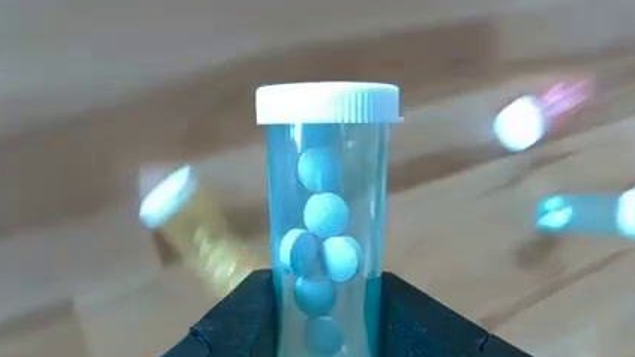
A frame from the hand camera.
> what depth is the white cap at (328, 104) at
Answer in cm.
8.6 cm
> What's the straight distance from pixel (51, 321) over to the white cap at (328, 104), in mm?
169 mm
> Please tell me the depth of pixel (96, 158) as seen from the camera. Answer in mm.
203 mm
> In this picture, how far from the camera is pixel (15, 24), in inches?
7.6 in
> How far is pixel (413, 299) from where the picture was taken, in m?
0.089 m
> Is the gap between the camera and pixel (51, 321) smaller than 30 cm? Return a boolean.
True
